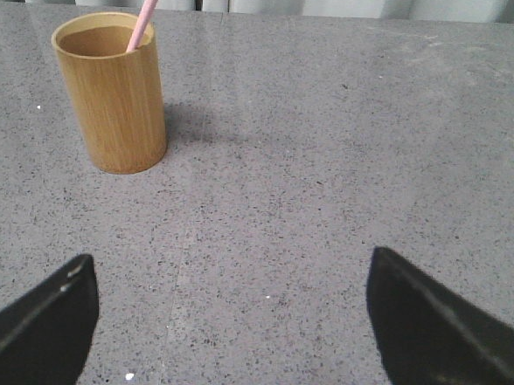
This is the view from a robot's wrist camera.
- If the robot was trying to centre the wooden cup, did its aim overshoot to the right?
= yes
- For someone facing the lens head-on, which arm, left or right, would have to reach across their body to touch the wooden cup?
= left
